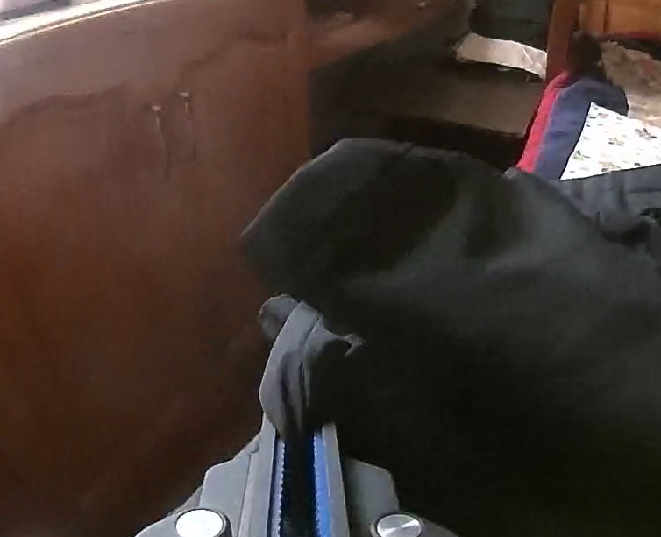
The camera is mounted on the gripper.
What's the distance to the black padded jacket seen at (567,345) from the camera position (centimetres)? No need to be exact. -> About 11 cm from the camera.
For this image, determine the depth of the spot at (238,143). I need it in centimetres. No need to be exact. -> Estimated at 84 cm.
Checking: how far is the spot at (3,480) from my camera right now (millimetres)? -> It's about 540 mm away.
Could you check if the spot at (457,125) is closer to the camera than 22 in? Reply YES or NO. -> NO
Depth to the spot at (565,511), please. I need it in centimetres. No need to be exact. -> It's 10 cm away.
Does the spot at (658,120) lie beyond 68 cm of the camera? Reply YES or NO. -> YES
